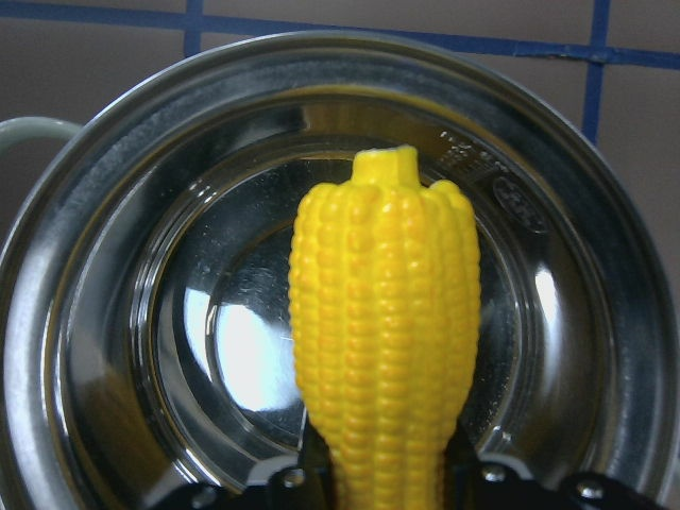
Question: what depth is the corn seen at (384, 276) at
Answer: 0.125 m

